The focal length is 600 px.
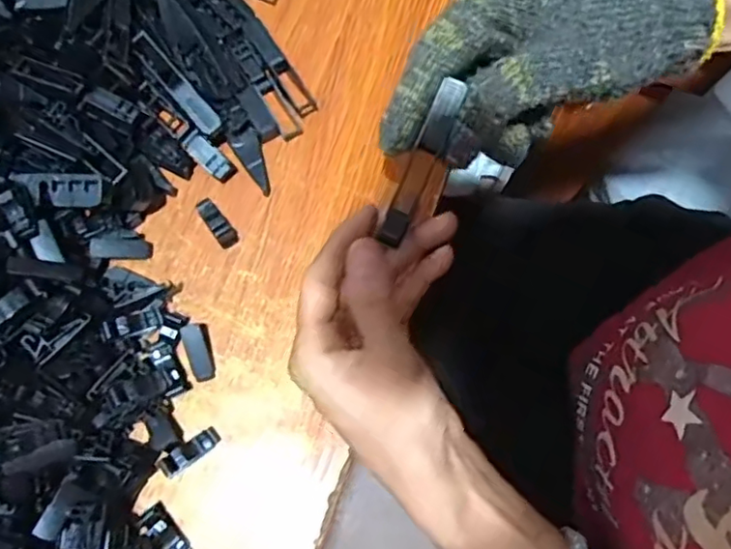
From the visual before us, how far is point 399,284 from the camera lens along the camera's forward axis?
284 millimetres

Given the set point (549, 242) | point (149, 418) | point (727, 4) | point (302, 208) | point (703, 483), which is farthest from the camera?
point (549, 242)

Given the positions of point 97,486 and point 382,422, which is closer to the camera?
point 382,422

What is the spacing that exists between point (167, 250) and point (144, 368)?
0.070m

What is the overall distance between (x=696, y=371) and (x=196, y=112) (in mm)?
272

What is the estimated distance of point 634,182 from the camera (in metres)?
0.652

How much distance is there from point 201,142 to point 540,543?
0.262 meters

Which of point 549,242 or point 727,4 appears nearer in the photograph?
point 727,4

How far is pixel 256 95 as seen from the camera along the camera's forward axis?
0.346m

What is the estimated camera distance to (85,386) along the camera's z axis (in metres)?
0.284

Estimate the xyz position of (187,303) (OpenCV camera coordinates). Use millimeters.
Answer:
(-97, 16, 325)

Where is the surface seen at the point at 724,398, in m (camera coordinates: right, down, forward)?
(0.138, 0.048, 0.233)

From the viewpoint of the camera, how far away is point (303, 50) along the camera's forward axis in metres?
0.368

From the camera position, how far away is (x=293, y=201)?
34.4 centimetres

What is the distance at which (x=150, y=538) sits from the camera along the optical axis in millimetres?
283

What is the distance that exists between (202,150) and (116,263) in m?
0.077

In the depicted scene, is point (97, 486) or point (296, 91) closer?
point (97, 486)

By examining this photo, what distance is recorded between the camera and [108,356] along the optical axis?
0.298m

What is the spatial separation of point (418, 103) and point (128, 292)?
6.77 inches

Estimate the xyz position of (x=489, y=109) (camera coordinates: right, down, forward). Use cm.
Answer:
(5.5, -7.3, 26.6)

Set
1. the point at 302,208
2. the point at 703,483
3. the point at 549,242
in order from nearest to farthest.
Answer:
the point at 703,483, the point at 302,208, the point at 549,242

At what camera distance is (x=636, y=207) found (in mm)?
453

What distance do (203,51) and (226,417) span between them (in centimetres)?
19.9
